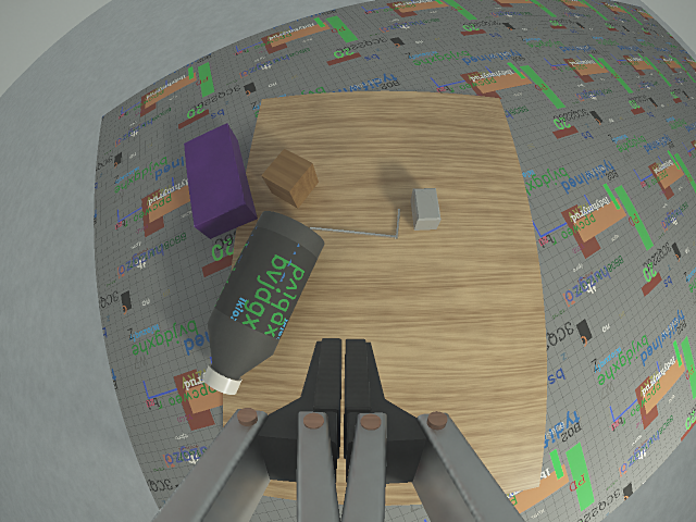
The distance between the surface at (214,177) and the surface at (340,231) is 13 cm.
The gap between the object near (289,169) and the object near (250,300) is 3 cm.
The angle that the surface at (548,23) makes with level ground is 0°.
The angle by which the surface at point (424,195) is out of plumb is 89°.
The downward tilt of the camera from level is 73°.
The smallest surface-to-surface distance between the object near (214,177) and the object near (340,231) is 5 cm.
